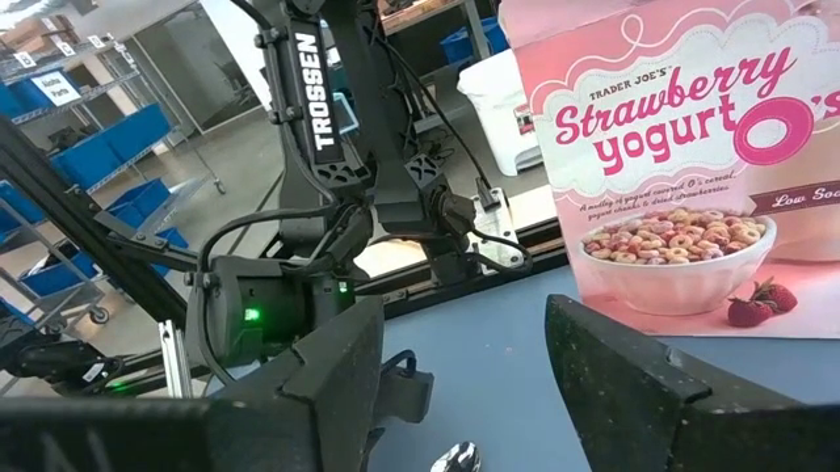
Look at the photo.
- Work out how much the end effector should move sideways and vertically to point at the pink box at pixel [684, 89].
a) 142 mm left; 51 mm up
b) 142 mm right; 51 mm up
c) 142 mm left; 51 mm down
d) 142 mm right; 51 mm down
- b
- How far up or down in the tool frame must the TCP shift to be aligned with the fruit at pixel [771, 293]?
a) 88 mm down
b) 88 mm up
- a
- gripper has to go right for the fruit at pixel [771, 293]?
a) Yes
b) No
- a
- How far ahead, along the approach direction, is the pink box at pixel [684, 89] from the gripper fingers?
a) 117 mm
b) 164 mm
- b
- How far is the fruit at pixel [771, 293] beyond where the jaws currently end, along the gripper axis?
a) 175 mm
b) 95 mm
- a
